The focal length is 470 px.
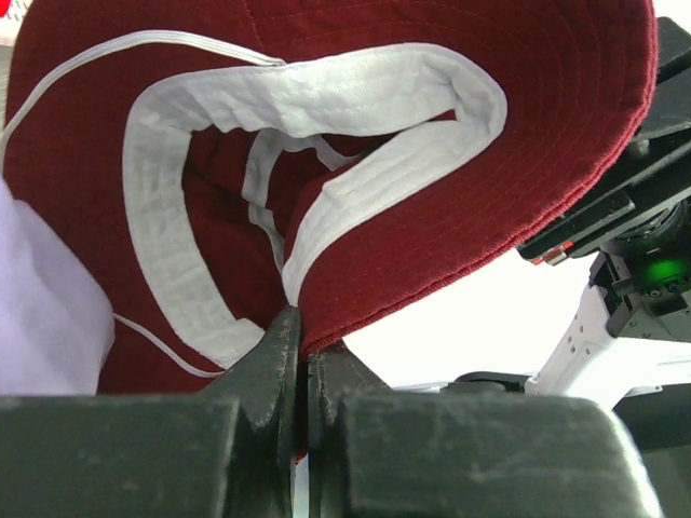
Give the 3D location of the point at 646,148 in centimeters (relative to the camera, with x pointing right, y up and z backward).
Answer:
(12.0, 4.5, -19.7)

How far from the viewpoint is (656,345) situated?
35.0 cm

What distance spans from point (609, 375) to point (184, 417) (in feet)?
1.410

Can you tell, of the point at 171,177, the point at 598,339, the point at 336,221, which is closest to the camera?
the point at 336,221

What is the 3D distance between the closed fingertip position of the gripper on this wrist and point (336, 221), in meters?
0.034

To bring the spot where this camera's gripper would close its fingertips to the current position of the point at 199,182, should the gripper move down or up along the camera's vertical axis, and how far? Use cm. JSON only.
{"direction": "up", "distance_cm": 5.3}

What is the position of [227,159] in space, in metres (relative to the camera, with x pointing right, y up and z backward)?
(-0.053, 0.044, -0.204)

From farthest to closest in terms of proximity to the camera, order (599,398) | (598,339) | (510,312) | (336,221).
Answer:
(510,312) → (599,398) → (598,339) → (336,221)

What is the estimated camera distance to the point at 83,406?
0.107 feet

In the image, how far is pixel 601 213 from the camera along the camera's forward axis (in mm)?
211

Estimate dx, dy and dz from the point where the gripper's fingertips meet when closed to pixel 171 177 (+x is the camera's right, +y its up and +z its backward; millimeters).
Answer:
(-60, 54, -48)

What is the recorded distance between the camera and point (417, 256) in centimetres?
12.7

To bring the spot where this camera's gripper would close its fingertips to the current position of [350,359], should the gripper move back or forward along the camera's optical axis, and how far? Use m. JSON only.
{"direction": "back", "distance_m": 0.049}

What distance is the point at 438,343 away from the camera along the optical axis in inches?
33.71

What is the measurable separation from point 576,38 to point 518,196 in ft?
0.156

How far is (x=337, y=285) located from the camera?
13.3 cm

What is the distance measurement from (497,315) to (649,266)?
20.59 inches

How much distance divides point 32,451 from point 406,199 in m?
0.132

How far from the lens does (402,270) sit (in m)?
0.125

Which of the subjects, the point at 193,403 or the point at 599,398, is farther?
the point at 599,398

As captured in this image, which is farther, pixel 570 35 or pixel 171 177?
pixel 171 177

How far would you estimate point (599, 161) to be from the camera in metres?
0.118

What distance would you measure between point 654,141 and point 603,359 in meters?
0.227

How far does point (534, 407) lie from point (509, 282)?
0.795m

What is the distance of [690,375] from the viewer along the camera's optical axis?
77.2 cm

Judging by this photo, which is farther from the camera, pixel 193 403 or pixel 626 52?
pixel 626 52

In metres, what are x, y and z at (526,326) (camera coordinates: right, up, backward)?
(0.306, -0.115, -0.820)
